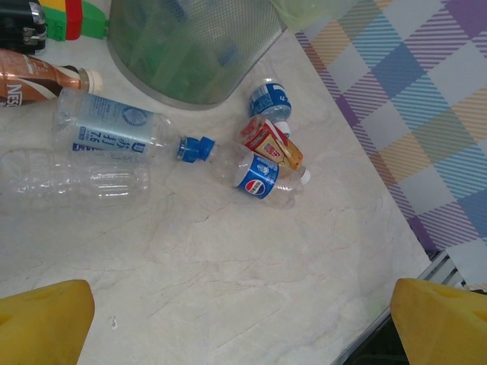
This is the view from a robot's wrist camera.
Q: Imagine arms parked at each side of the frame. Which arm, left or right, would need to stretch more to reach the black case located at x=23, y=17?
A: right
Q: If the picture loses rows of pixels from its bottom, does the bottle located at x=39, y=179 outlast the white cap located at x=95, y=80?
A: no
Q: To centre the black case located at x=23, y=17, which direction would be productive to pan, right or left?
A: left
